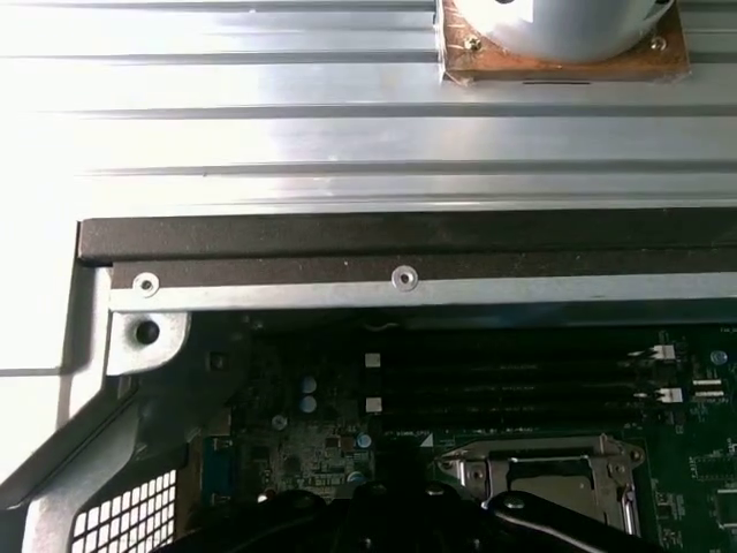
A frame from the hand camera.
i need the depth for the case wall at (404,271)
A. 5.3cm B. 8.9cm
B. 8.9cm
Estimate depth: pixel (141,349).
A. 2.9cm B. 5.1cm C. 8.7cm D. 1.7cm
C. 8.7cm
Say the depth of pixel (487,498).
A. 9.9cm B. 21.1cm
B. 21.1cm
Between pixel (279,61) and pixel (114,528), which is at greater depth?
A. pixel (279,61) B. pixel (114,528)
A. pixel (279,61)
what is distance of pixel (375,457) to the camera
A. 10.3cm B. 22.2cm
B. 22.2cm
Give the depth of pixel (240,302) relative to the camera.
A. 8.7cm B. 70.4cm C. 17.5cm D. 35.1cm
A. 8.7cm
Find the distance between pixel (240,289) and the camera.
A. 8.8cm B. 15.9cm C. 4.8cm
A. 8.8cm
